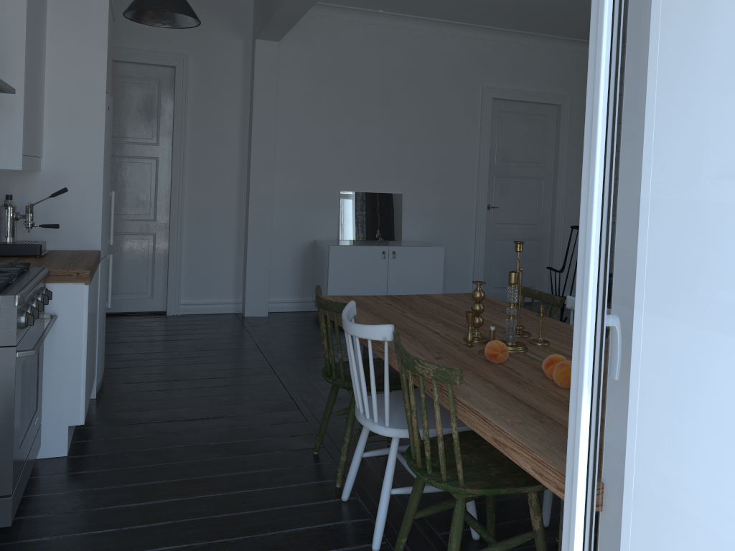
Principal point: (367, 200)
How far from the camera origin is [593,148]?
117 cm

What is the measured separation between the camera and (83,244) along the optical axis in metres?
3.67

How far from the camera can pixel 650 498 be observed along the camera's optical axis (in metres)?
13.4

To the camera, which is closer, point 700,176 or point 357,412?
point 357,412

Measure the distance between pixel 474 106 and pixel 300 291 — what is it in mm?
2776

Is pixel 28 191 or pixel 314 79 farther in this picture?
pixel 314 79

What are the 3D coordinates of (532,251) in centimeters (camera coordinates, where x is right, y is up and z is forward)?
(193, -60, 741)

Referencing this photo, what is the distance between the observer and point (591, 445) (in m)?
7.01

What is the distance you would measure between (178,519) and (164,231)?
387 centimetres

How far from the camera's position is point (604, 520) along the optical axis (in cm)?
1299

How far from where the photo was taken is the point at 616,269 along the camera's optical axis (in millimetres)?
14827

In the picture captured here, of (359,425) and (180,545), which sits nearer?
(180,545)

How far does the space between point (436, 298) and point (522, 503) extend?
3.82ft

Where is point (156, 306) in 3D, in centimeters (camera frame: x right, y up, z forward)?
(-202, -102, 603)

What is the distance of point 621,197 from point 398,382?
13.5m

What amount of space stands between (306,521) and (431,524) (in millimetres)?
497

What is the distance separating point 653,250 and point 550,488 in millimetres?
14890

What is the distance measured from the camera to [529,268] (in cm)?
741

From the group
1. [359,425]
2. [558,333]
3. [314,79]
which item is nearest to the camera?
[558,333]

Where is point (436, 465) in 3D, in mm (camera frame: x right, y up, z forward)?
(223, -858, 2039)

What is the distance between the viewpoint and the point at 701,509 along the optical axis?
13.3m

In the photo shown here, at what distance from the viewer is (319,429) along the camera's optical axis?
341 centimetres

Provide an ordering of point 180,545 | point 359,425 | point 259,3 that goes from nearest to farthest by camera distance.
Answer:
point 180,545
point 359,425
point 259,3
